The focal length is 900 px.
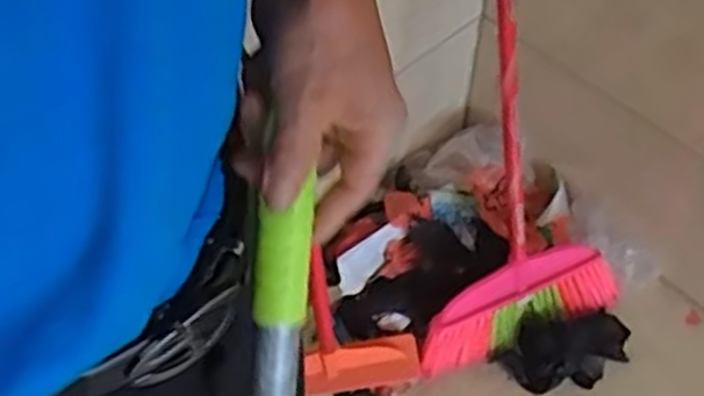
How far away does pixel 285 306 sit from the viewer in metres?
0.45

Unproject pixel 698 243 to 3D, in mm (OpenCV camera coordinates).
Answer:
(488, 64, 1273)

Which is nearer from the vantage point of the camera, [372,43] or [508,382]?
[372,43]

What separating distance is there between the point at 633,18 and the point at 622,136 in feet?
0.65

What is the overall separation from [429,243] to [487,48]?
30.0 cm

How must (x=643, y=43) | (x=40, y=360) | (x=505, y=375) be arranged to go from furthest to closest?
(x=505, y=375)
(x=643, y=43)
(x=40, y=360)

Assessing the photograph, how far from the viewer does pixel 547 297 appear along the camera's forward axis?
51.46 inches

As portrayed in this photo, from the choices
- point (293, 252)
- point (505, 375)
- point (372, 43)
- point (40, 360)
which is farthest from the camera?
point (505, 375)

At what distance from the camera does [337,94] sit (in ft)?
1.31

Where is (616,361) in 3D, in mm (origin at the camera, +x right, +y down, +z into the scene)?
(376, 233, 1284)

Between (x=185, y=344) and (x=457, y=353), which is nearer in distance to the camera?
(x=185, y=344)

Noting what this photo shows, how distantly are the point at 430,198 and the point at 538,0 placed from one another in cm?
34.0

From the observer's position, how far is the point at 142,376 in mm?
429

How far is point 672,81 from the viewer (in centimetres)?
118.1

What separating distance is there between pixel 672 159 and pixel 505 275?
0.28 m

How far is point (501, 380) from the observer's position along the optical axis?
4.214ft

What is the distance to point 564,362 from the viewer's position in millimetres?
1254

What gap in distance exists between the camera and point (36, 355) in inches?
13.53

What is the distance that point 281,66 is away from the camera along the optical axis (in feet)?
1.29

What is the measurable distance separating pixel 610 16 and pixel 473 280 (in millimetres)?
403

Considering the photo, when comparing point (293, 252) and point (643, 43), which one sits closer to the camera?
point (293, 252)

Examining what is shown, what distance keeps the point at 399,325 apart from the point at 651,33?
517 mm

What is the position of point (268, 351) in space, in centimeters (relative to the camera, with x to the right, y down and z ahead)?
(-4.3, 7.9, 46.2)
